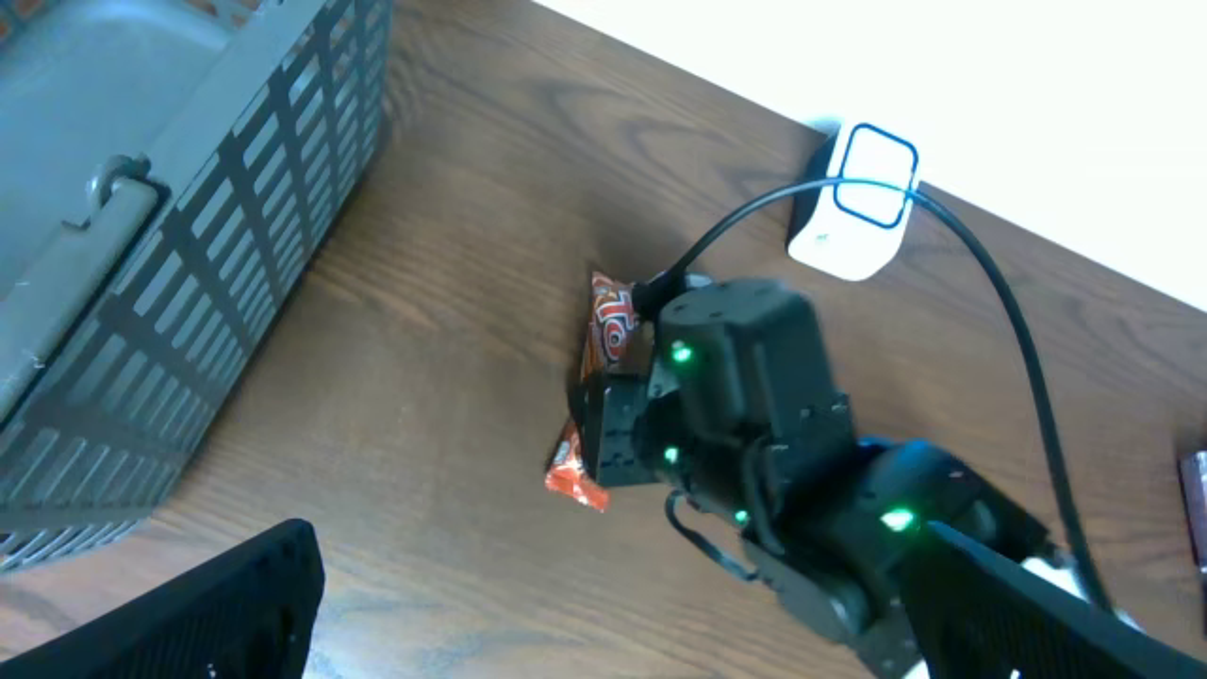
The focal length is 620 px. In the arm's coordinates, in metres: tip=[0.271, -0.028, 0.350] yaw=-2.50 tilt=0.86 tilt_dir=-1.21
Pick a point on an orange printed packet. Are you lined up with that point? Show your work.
Orange printed packet: at (613, 319)
Where the gripper would land, going straight down: (442, 562)
Gap right in the image ≈ 0.109 m
Gap up in the image ≈ 0.178 m
Image right, in the arm's axes = (cos(yaw), sin(yaw)) = (cos(-2.50), sin(-2.50)) = (-0.801, -0.598)
Image up, in the arm's axes = (-sin(yaw), cos(yaw)) = (0.598, -0.801)
Move = gap right × image right + gap up × image up = 0.109 × (-0.801, -0.598) + 0.178 × (0.598, -0.801) = (0.019, -0.208) m
Target = tip + move = (0.271, -0.028) + (0.019, -0.208) = (0.290, -0.236) m
Length of the move = √(0.019² + (-0.208)²) = 0.209 m
Lined up (within 0.02 m)? 0.209 ≥ 0.02, so no
